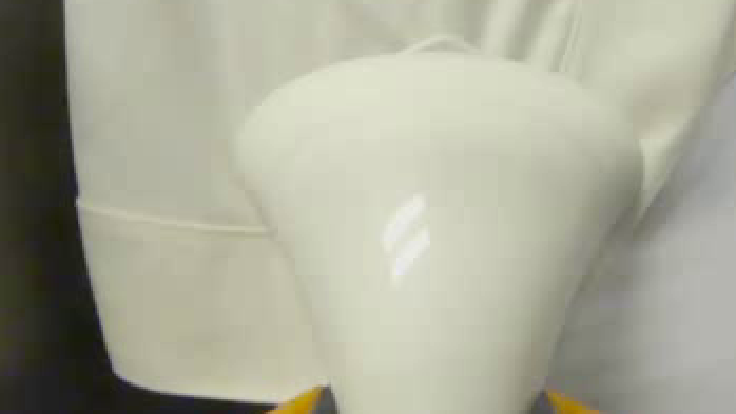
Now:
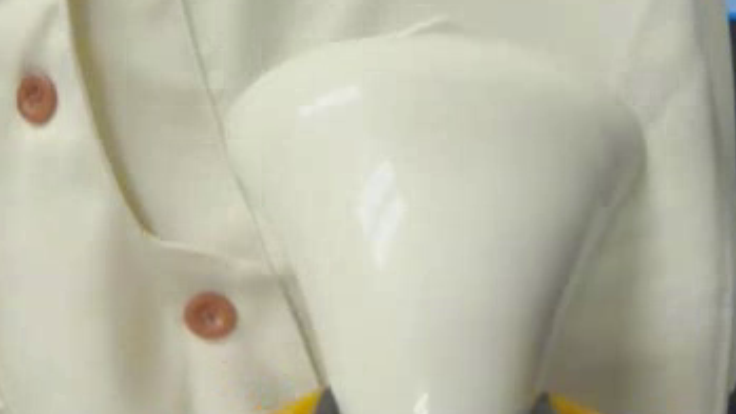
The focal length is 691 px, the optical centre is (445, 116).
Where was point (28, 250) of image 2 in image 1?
out of view
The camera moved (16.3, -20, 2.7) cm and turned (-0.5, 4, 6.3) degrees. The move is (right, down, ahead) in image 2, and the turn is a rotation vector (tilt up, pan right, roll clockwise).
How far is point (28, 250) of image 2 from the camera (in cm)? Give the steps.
Same point in image 1: out of view, so can't triangulate
Depth by eye ≈ 16.8 cm
